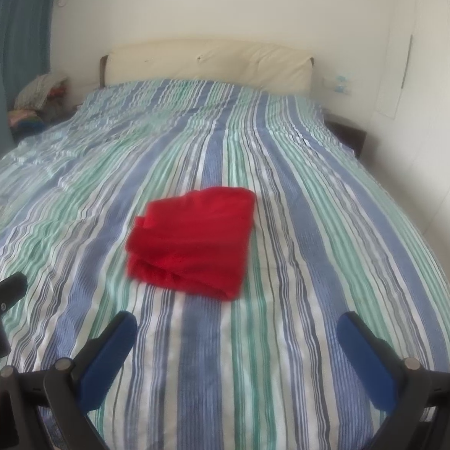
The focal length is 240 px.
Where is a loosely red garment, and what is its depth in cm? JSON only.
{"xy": [189, 243], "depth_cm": 34.6}
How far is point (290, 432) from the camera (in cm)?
20.7
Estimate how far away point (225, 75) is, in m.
1.351
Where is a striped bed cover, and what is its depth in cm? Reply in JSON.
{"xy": [246, 388], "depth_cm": 24.7}
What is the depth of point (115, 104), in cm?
123.1
